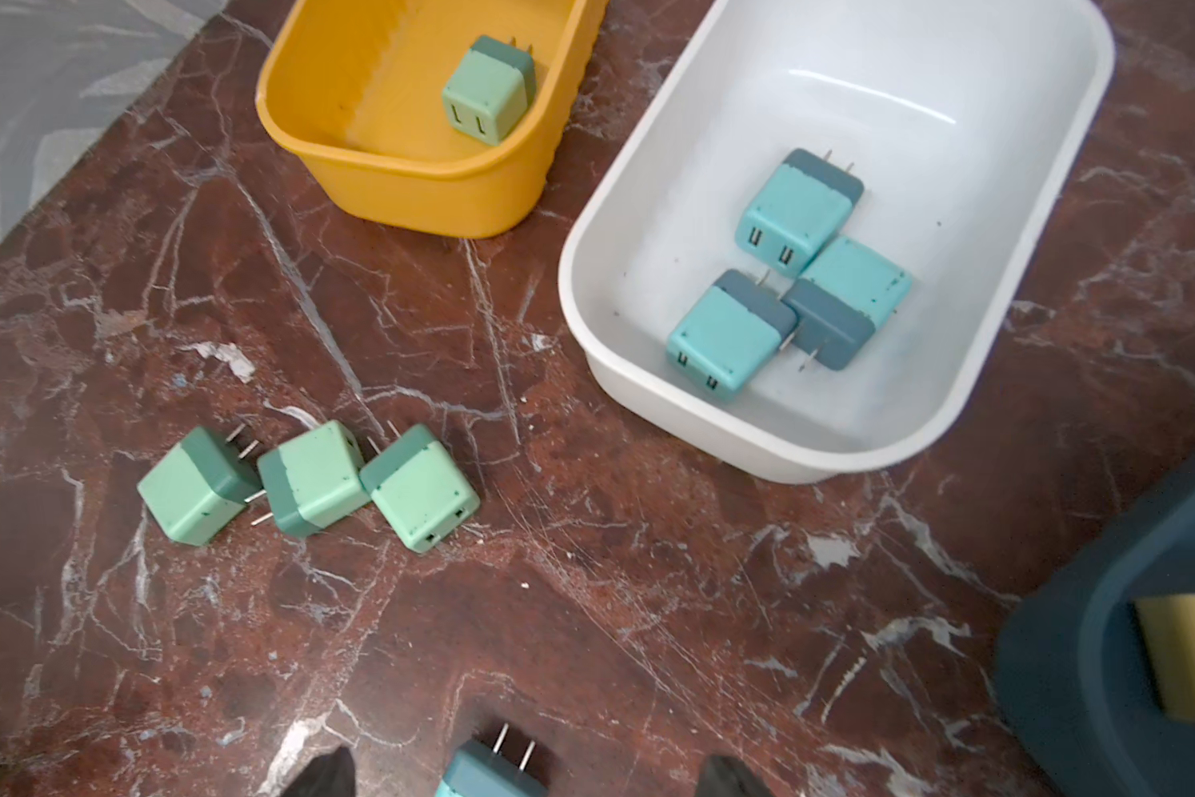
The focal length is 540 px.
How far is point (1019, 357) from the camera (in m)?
0.259
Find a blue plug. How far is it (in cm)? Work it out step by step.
Pixel: (803, 204)
Opposite edges: (762, 187), (833, 236)
Size in pixels = sqrt((833 - 762)**2 + (236 - 187)**2) = 86 px
True size ~ 4.1 cm
Depth = focal length * true size / size in pixels = 540 * 4.1 / 86 = 25.7 cm
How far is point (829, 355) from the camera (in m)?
0.258
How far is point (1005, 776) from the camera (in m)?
0.216
